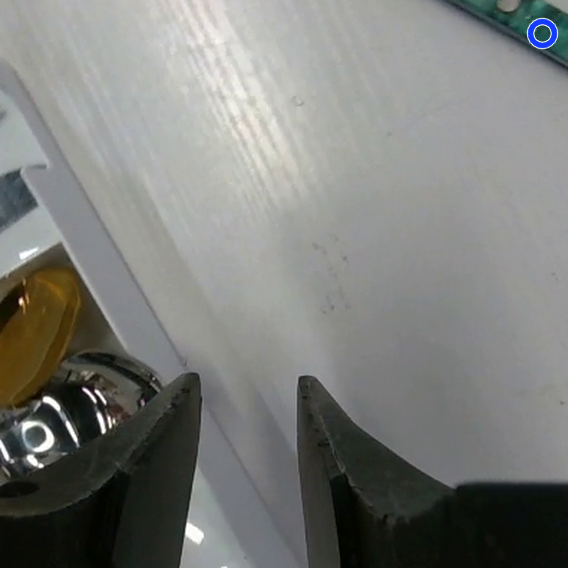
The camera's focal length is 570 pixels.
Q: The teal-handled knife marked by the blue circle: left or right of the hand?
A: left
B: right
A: B
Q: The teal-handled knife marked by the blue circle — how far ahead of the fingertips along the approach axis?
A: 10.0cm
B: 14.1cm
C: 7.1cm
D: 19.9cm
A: A
